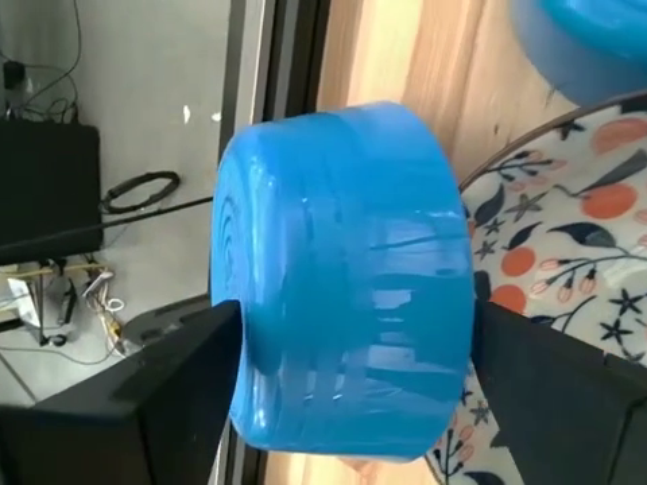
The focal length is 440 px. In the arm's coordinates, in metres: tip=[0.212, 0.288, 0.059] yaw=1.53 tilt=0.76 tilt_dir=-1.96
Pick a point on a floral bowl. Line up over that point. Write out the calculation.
Floral bowl: pixel (612, 270)
Spot straight below the gripper: (359, 322)
Error right in the picture ≈ 0.046 m
Error up in the picture ≈ 0.011 m
Picture right, in the arm's axes = (cos(yaw), sin(yaw)) = (cos(1.53), sin(1.53)) = (0.041, 0.999)
Picture up, in the arm's axes = (-sin(yaw), cos(yaw)) = (-0.999, 0.041)
Move = error right · picture right + error up · picture up = 0.046 · (0.041, 0.999) + 0.011 · (-0.999, 0.041) = (-0.009, 0.046) m
Target = tip + move = (0.212, 0.288) + (-0.009, 0.046) = (0.203, 0.334) m
Length of the move = √((-0.009)² + 0.046²) = 0.047 m
Lined up before the move (within 0.02 m)? 0.047 ≥ 0.02, so no
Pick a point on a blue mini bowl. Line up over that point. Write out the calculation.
Blue mini bowl: pixel (341, 276)
Spot straight below the gripper: (359, 322)
Error right in the picture ≈ 0.007 m (measured parallel to the ground, though from here the point appears left of the landing spot)
Error up in the picture ≈ 0.014 m
Picture right, in the arm's axes = (cos(yaw), sin(yaw)) = (cos(1.53), sin(1.53)) = (0.041, 0.999)
Picture up, in the arm's axes = (-sin(yaw), cos(yaw)) = (-0.999, 0.041)
Move = error right · picture right + error up · picture up = 0.007 · (0.041, 0.999) + 0.014 · (-0.999, 0.041) = (-0.014, 0.008) m
Target = tip + move = (0.212, 0.288) + (-0.014, 0.008) = (0.198, 0.296) m
Length of the move = √((-0.014)² + 0.008²) = 0.016 m
Lined up before the move (within 0.02 m)? 0.016 < 0.02, so yes
